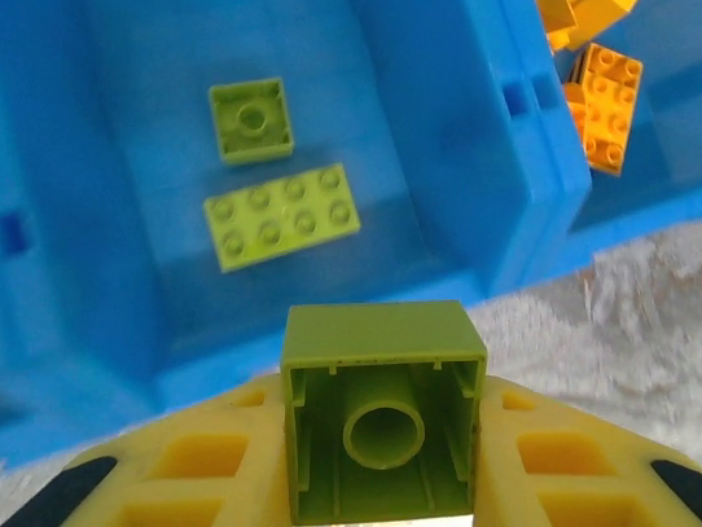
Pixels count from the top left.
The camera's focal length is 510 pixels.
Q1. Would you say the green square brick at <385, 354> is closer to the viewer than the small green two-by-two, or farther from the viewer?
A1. closer

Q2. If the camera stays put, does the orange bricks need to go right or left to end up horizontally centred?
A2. left

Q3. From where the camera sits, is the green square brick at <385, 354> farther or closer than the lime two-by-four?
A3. closer

